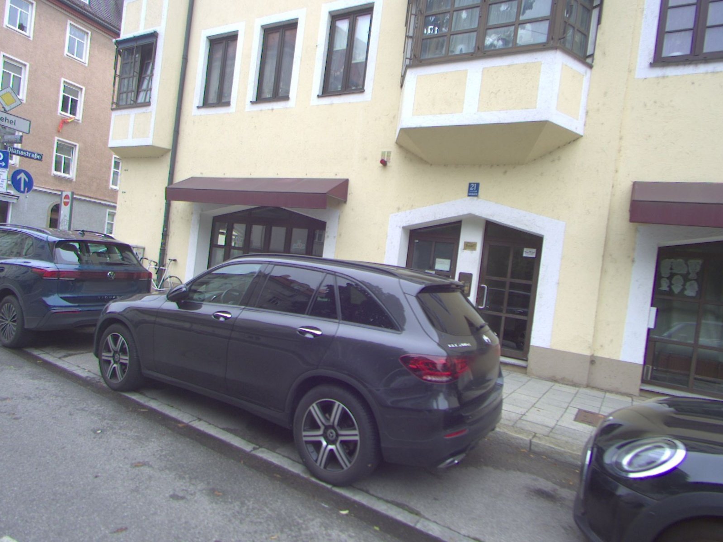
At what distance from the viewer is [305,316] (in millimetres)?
3542

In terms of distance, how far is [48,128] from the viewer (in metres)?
25.4

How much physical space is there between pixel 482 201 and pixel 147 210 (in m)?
9.45

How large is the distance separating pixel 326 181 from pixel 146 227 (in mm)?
6308

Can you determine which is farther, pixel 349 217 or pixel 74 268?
pixel 349 217

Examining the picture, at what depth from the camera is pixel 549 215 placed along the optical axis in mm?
7726

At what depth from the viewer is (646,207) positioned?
644 cm

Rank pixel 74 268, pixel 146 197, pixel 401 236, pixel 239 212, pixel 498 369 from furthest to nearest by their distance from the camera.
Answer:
1. pixel 146 197
2. pixel 239 212
3. pixel 401 236
4. pixel 74 268
5. pixel 498 369

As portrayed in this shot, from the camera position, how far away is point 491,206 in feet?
26.9

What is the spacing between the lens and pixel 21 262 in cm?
595

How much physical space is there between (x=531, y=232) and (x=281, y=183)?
210 inches

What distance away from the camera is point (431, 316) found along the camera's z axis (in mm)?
3227

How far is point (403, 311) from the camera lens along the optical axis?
328 centimetres

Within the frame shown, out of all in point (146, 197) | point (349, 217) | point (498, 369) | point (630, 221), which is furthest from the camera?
point (146, 197)

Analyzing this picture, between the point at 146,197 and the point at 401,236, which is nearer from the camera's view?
the point at 401,236

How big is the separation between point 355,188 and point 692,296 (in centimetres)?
628

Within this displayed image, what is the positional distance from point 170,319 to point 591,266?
644cm

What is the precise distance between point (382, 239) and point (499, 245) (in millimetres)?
2283

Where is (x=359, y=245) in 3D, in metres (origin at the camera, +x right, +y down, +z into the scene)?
(-0.05, -0.51, 9.43)

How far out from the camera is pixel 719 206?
20.0ft

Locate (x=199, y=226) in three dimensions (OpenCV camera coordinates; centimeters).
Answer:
(-431, -113, 1173)

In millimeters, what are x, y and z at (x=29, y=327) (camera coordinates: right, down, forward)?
(-4375, 714, 5723)

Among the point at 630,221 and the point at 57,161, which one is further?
the point at 57,161
